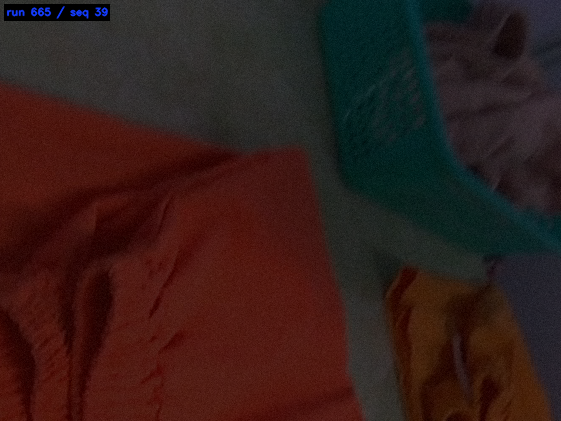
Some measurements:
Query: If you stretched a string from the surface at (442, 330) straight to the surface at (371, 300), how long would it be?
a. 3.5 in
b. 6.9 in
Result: a. 3.5 in
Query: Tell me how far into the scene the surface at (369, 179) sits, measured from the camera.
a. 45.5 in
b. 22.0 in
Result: b. 22.0 in
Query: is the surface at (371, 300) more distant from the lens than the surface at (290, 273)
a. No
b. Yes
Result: b. Yes
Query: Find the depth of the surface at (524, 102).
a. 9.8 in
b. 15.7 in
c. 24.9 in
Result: c. 24.9 in
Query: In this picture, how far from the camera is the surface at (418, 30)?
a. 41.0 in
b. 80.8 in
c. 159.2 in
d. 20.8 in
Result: d. 20.8 in
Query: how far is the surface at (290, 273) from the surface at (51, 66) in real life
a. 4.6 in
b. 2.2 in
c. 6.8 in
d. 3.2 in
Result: c. 6.8 in
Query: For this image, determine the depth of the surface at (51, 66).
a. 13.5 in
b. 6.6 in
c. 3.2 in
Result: a. 13.5 in
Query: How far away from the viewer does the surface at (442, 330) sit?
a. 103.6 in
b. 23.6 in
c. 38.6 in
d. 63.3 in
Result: b. 23.6 in
